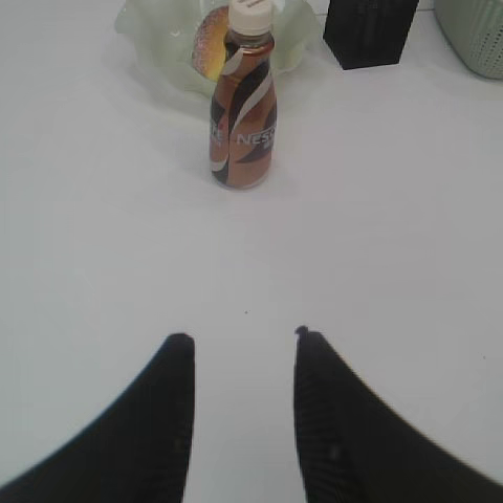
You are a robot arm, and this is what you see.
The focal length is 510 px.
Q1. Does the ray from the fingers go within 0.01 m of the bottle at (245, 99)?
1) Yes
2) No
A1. 2) No

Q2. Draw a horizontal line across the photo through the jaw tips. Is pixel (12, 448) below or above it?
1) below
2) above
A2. 1) below

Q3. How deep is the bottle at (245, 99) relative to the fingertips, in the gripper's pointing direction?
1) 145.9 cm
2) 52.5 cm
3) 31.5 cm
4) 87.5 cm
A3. 3) 31.5 cm

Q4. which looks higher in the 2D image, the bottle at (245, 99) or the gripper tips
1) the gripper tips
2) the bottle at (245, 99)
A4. 2) the bottle at (245, 99)

